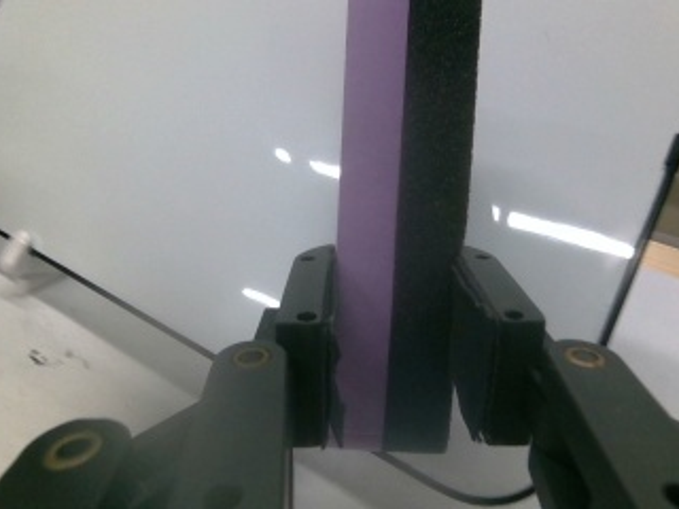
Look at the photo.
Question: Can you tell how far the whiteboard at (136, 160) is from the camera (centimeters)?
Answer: 23.5 centimeters

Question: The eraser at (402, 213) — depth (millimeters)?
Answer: 83 millimeters

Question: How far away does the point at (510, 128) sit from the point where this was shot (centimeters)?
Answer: 17.7 centimeters

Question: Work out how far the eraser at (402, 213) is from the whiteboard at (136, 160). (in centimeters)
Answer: 19.4 centimeters

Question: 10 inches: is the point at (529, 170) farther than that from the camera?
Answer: no

